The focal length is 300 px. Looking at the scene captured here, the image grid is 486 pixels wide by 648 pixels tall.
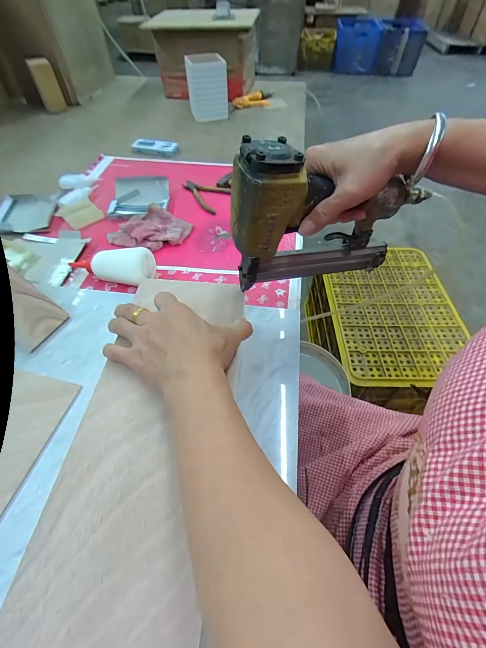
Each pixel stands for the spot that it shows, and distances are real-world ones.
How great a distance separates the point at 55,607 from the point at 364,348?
85.6 centimetres

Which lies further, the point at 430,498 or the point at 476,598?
the point at 430,498

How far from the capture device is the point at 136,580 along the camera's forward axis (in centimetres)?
21.9

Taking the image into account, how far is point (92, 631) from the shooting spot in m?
0.20

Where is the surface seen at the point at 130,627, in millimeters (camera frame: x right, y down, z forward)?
(-76, 205, 204)

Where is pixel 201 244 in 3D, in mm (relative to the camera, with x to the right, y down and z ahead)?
(-82, -157, 597)

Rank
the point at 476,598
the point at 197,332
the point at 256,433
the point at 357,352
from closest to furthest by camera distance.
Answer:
the point at 476,598
the point at 197,332
the point at 256,433
the point at 357,352

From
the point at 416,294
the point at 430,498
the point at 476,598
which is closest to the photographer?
the point at 476,598

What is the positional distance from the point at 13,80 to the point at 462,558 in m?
1.56

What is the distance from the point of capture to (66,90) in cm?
103.2

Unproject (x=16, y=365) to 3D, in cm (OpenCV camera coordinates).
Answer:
(-31.5, 5.8, 42.1)

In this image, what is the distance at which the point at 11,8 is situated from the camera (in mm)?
828

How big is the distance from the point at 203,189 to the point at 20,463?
2.078 ft

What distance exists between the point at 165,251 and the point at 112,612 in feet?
1.68

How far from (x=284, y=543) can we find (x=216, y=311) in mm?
257

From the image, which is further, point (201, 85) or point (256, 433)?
point (201, 85)

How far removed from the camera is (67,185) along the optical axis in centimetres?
73.8

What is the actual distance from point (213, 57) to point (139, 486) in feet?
3.89

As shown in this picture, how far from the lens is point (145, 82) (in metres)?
1.26

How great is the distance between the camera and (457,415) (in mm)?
183

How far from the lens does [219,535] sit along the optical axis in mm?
157

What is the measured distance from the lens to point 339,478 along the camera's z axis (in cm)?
39.9
